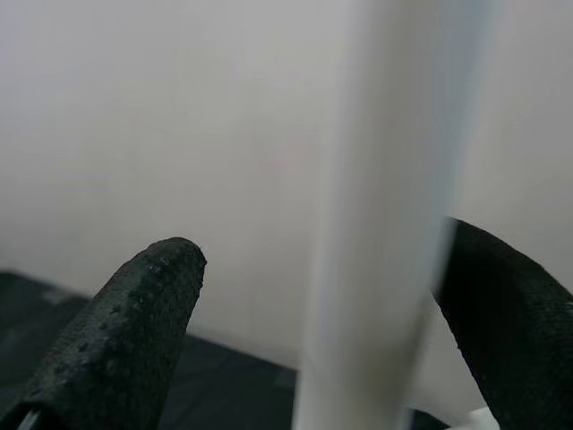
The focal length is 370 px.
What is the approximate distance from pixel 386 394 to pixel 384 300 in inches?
0.89

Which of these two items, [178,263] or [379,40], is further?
[178,263]

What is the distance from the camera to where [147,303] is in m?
0.067

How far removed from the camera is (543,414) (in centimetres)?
6.0

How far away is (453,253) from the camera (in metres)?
0.086

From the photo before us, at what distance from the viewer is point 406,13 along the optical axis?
0.057 metres

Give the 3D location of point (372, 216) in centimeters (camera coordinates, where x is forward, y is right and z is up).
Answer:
(6.9, 1.6, 0.0)

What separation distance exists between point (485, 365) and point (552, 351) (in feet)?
0.058

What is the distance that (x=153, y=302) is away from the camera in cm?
6.9

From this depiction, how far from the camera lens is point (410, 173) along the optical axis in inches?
2.54

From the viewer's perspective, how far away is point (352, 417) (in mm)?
80

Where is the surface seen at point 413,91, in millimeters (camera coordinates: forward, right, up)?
(61, 21, 21)

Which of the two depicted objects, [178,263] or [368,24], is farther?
[178,263]

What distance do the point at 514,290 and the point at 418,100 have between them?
4.1 cm

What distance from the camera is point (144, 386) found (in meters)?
0.063

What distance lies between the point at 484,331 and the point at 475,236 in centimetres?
2.2

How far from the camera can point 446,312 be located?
3.53 inches

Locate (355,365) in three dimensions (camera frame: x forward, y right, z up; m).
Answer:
(0.074, 0.014, -0.031)
